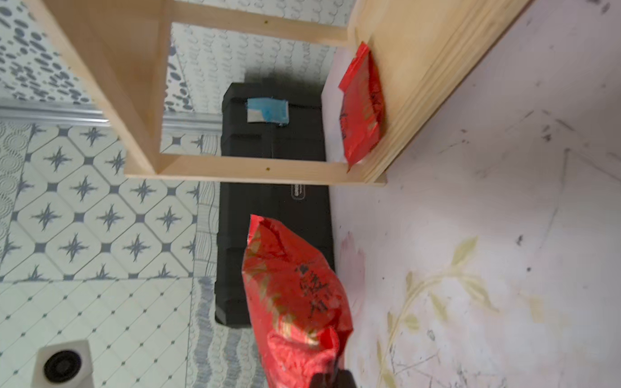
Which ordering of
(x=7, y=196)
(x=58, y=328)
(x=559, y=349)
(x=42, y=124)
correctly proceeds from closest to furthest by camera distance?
(x=559, y=349), (x=58, y=328), (x=7, y=196), (x=42, y=124)

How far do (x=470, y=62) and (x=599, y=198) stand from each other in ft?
0.285

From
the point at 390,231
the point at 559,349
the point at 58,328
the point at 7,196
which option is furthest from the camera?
the point at 7,196

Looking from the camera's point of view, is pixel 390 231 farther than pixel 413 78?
Yes

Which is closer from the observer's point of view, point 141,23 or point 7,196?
point 141,23

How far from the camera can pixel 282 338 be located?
95 mm

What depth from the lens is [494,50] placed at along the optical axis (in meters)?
0.166

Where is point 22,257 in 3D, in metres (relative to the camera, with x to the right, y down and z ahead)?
(-0.543, 0.116, 0.599)

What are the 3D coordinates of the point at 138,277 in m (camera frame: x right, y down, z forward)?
(-0.346, 0.159, 0.624)

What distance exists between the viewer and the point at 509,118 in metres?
0.153

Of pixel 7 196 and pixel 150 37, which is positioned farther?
pixel 7 196

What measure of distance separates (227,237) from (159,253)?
278 millimetres

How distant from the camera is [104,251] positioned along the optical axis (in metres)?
0.627

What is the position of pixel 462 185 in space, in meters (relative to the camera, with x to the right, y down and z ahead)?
(0.097, -0.005, 0.187)

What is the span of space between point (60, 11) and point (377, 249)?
280 millimetres

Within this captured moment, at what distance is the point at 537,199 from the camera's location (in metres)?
0.135

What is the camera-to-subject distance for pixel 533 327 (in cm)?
13.2

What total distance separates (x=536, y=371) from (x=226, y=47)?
1.885ft

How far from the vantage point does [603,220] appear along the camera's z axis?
10.7 cm

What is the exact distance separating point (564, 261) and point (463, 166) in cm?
7.9

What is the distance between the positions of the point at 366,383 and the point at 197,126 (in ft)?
2.037

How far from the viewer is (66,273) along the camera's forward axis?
60.4 cm

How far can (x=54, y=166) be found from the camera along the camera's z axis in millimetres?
662
